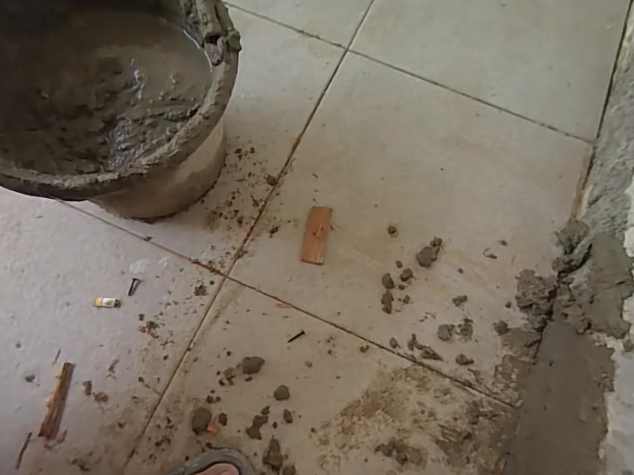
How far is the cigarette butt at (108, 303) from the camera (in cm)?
49.2
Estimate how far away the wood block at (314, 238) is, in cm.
53.0
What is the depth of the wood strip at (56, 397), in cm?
45.8
